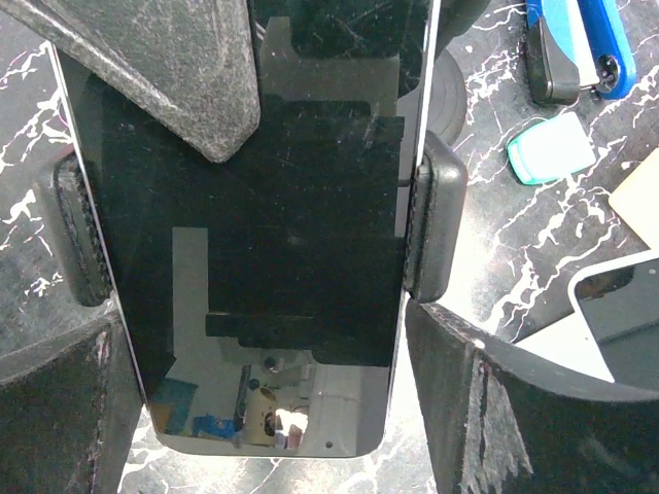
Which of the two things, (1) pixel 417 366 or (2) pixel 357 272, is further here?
(1) pixel 417 366

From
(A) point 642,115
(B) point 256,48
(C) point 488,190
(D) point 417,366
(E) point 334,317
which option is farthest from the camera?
(A) point 642,115

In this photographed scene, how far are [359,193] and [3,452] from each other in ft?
0.247

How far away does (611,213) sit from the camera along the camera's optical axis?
360 mm

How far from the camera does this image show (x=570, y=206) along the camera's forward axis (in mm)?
356

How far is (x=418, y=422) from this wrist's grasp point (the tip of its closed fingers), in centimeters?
21.8

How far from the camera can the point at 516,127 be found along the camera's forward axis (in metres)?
0.357

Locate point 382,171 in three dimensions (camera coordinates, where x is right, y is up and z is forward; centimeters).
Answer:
(1.0, 1.5, 8.8)

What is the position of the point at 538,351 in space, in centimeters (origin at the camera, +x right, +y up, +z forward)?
(15.2, -7.6, 33.2)

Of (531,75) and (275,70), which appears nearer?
(275,70)

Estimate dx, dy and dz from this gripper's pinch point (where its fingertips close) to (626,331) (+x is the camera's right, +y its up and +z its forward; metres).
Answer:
(0.187, -0.030, 0.116)

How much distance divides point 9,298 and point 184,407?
10.12 inches

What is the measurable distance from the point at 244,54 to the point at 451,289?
0.288 metres

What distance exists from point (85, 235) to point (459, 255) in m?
0.290

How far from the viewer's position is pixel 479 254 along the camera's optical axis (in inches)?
13.45

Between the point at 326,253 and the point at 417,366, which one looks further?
the point at 417,366

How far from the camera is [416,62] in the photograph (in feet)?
0.262

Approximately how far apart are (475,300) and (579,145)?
137 mm

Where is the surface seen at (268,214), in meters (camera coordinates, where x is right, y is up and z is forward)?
(-0.013, 0.007, 0.091)

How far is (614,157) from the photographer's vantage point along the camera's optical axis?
366 mm

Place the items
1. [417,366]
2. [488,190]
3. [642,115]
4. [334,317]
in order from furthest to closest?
[642,115] > [488,190] > [417,366] > [334,317]

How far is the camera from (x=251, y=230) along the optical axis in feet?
0.301

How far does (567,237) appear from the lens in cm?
35.3

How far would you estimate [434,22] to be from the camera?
7.8 centimetres

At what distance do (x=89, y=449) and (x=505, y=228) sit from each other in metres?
0.319

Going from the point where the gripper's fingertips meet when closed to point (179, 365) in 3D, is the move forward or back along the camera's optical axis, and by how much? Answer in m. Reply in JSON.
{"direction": "back", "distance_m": 0.040}

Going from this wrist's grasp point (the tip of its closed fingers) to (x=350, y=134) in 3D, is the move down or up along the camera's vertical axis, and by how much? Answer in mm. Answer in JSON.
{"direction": "up", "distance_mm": 40}
